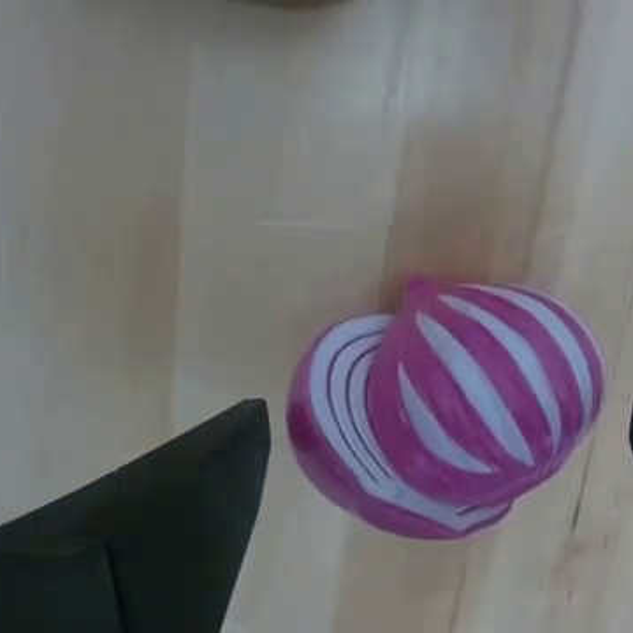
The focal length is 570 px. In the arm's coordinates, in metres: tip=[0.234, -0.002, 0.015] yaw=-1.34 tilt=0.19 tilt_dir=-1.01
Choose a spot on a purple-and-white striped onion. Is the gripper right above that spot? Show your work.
Purple-and-white striped onion: pixel (447, 408)
Spot straight below the gripper: (453, 418)
Offset right in the picture ≈ -0.003 m
Offset up in the picture ≈ 0.006 m
Picture right, in the arm's axes = (cos(yaw), sin(yaw)) = (cos(-1.34), sin(-1.34)) = (0.229, -0.973)
Picture up, in the arm's axes = (-sin(yaw), cos(yaw)) = (0.973, 0.229)
Move = offset right × picture right + offset up × picture up = -0.003 × (0.229, -0.973) + 0.006 × (0.973, 0.229) = (0.005, 0.004) m
Goal = tip + move = (0.234, -0.002) + (0.005, 0.004) = (0.239, 0.002) m
Length of the move = √(0.005² + 0.004²) = 0.006 m
Lined up (within 0.02 m)? 0.006 < 0.02, so yes
